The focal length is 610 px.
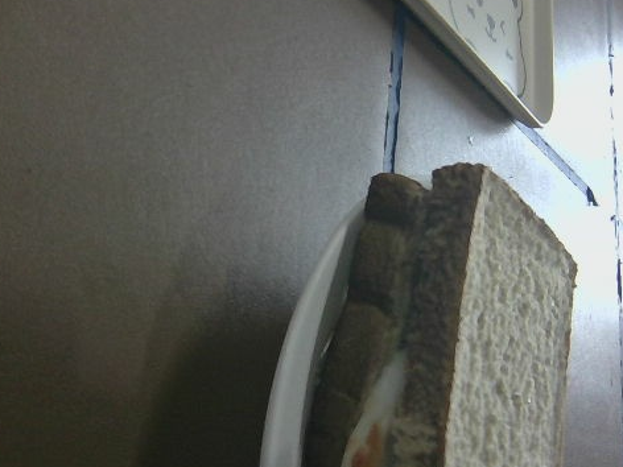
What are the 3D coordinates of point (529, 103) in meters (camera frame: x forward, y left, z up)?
(0.406, -0.142, 0.085)

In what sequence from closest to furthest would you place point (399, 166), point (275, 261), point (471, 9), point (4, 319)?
1. point (4, 319)
2. point (275, 261)
3. point (399, 166)
4. point (471, 9)

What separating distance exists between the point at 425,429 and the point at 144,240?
0.086 meters

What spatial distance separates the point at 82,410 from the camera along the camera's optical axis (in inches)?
5.77

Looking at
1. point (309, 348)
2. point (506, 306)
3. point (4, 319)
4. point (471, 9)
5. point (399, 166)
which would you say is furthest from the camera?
point (471, 9)

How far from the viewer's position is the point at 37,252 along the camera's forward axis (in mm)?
141

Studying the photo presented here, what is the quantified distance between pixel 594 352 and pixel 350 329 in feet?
1.258

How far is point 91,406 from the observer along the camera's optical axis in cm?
14.9

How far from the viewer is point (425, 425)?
0.149m

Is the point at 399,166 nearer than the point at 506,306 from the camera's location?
No

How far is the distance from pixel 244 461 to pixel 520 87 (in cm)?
31.2

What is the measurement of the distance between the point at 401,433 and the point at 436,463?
1.1cm

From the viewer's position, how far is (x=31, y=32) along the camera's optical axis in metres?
0.143

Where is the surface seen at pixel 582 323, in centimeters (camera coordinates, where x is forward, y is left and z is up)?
(46.6, -19.9, -6.6)

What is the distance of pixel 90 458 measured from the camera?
0.148 meters

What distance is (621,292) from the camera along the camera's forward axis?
561mm

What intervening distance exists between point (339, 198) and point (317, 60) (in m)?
0.054

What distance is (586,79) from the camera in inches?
21.05

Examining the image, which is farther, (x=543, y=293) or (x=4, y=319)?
(x=543, y=293)

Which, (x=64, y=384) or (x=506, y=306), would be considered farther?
(x=506, y=306)

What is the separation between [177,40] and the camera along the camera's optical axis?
7.05 inches

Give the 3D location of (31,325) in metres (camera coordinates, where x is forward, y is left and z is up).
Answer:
(0.138, 0.064, -0.021)

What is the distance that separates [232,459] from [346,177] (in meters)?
0.113
